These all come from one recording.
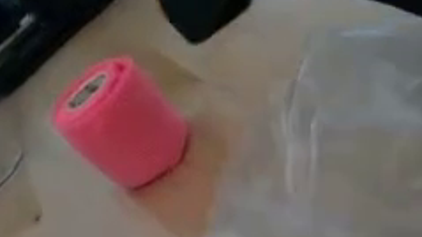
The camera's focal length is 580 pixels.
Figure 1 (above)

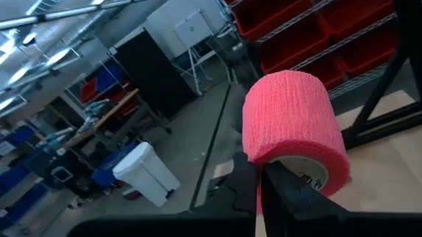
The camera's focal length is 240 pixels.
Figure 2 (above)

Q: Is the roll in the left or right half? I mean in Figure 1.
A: Left.
